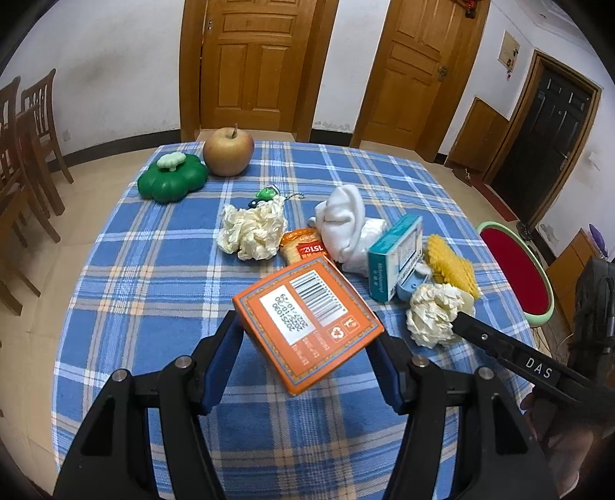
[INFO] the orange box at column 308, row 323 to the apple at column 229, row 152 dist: 251 mm
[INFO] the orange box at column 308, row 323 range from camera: 90 mm
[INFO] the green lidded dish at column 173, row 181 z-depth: 240 mm
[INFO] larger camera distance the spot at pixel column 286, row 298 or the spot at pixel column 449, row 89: the spot at pixel column 449, row 89
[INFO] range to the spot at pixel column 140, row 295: 166 mm
